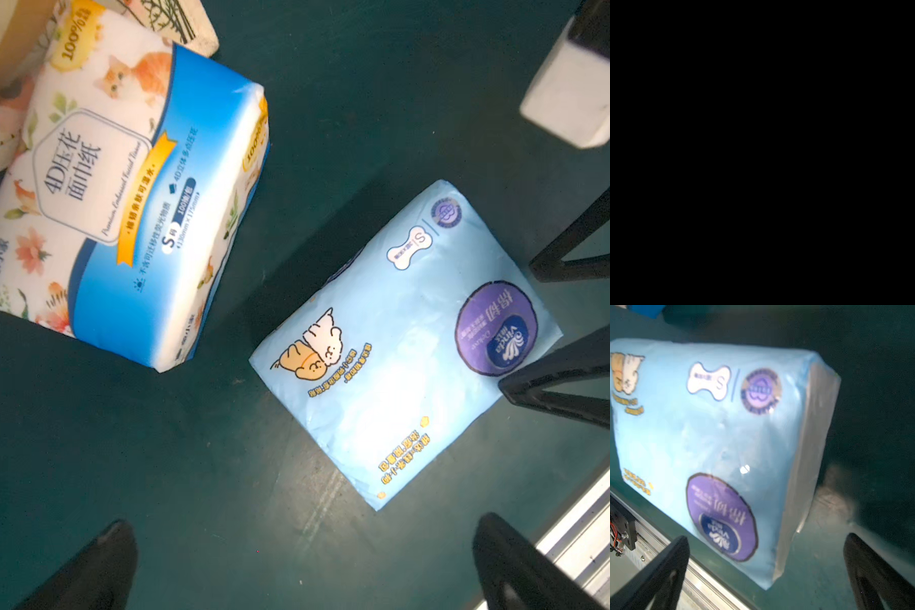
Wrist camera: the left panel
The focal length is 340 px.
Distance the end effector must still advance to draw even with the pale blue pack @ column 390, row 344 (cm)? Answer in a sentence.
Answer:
For the fingertips to be even with the pale blue pack @ column 390, row 344, the arm must advance 8.1 cm.
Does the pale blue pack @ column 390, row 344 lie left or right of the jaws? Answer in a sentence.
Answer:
Measured against the claw, the pale blue pack @ column 390, row 344 lies right.
